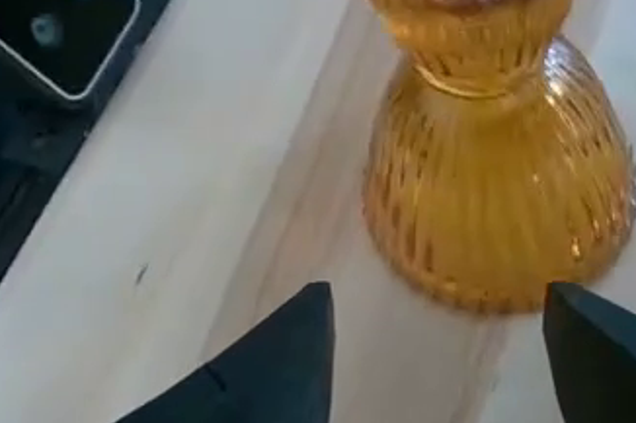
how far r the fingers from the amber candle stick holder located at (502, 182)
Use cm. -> 3.4 centimeters
